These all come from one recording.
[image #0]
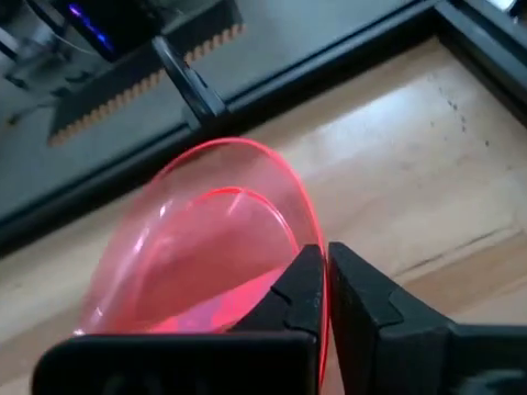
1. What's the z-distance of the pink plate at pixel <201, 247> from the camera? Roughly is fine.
~18 centimeters
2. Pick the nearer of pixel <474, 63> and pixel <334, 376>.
Pixel <334, 376>
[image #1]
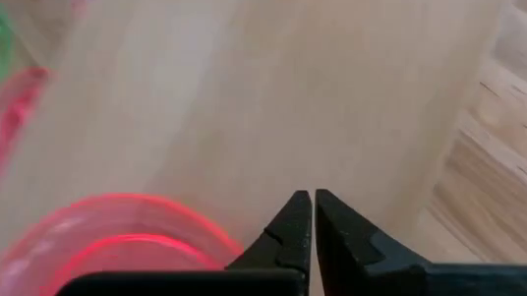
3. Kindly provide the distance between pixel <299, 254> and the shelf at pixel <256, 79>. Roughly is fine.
~26 centimeters
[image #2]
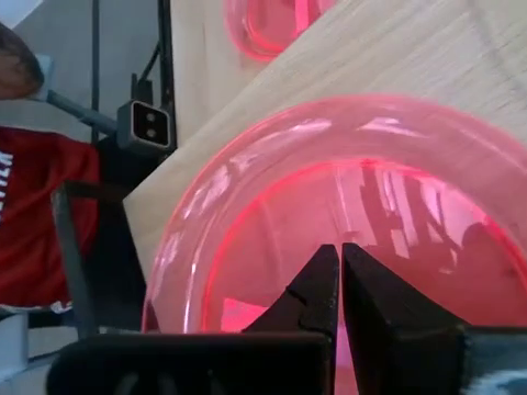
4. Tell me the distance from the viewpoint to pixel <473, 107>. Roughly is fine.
~10 centimeters
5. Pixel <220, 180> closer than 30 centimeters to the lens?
Yes
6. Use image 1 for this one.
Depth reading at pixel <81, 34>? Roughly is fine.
~39 centimeters
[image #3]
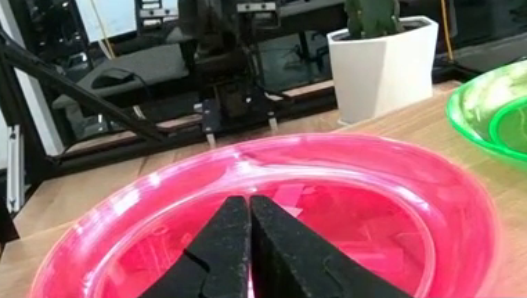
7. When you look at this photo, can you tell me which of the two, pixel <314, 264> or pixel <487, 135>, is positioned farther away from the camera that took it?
Pixel <487, 135>
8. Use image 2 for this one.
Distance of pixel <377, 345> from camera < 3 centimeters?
No
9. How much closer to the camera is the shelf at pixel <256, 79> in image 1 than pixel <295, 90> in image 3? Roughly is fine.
60 centimeters
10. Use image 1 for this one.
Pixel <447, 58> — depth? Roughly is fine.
~25 centimeters
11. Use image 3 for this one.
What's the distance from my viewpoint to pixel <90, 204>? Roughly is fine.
~63 centimeters
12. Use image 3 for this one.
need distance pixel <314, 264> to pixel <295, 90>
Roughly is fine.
~84 centimeters
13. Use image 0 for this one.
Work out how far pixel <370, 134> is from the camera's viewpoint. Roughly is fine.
~18 centimeters
